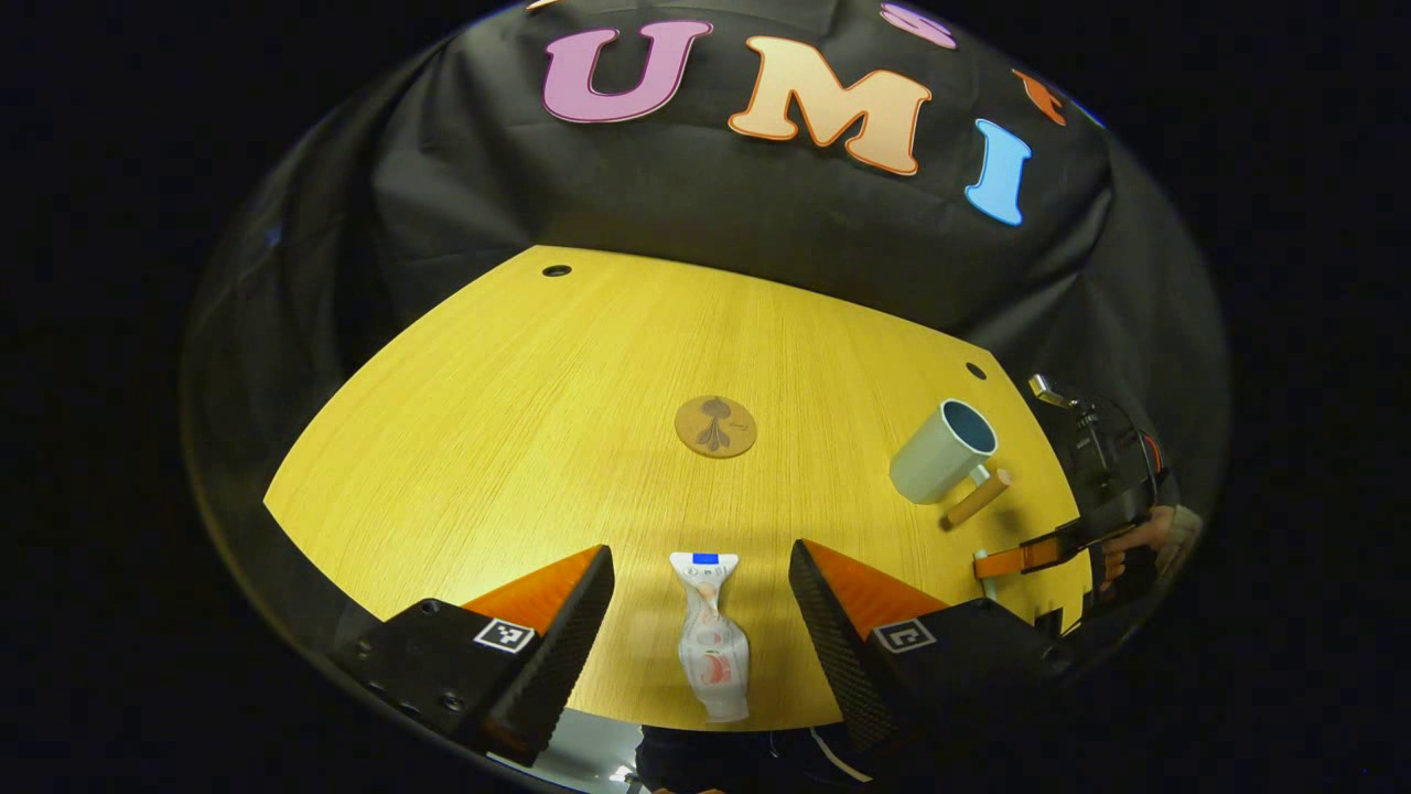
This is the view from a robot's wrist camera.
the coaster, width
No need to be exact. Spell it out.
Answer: Nine centimetres
